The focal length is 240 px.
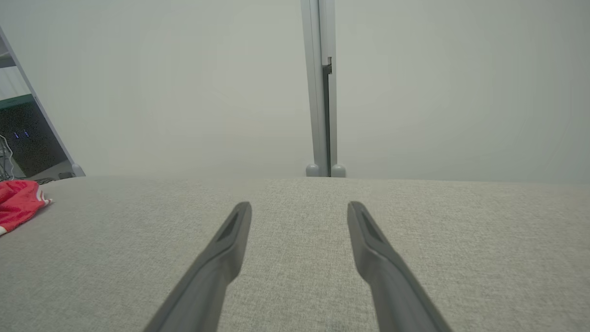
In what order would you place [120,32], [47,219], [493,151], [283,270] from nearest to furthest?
[283,270]
[47,219]
[493,151]
[120,32]

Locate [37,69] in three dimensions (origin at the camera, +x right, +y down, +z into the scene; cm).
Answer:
(-85.2, -32.2, 77.2)

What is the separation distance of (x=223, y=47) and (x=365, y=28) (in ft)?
1.076

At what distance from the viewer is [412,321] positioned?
5.4 cm

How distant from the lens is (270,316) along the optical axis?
0.143 m

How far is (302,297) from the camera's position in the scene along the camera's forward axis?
0.153 meters

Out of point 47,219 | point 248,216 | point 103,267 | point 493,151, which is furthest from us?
point 493,151

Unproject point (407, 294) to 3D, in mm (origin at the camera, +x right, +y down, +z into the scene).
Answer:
(30, 34, 61)

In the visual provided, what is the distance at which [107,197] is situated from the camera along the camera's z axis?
0.342m

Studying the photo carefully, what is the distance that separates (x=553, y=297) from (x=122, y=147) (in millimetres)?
1049

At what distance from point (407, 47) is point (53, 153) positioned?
244.4 centimetres

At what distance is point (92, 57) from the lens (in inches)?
27.58

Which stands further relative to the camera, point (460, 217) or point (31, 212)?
point (31, 212)

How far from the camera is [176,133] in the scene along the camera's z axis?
747mm

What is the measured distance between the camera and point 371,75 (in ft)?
1.772

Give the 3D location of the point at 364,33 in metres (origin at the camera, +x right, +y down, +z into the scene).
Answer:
(0.143, -0.271, 0.510)

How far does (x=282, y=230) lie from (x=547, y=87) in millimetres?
600

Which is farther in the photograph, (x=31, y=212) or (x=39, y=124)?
(x=39, y=124)

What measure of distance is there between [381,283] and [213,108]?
68.6 cm

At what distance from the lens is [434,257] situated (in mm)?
175

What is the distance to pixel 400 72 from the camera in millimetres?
522

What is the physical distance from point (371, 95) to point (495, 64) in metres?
0.237

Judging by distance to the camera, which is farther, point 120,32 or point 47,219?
point 120,32
